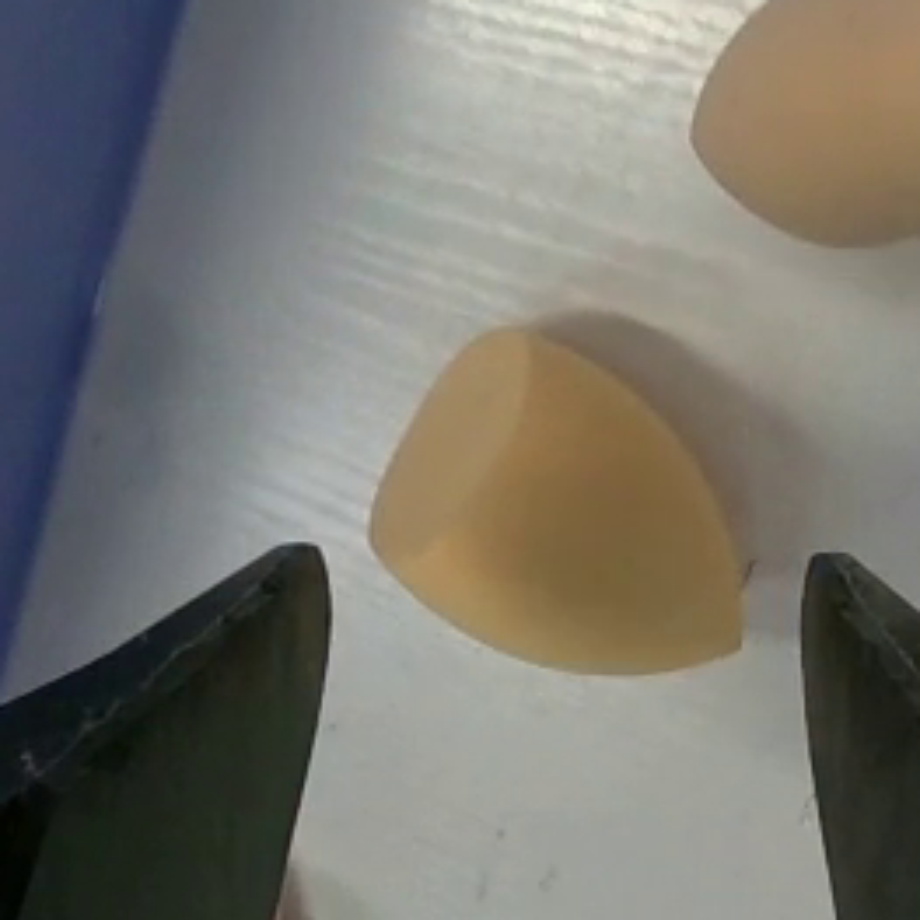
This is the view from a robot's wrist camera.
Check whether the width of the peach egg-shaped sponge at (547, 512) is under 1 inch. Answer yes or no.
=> No
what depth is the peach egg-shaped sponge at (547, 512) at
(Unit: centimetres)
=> 17.3 centimetres
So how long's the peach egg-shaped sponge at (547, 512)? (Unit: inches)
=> 2.1 inches
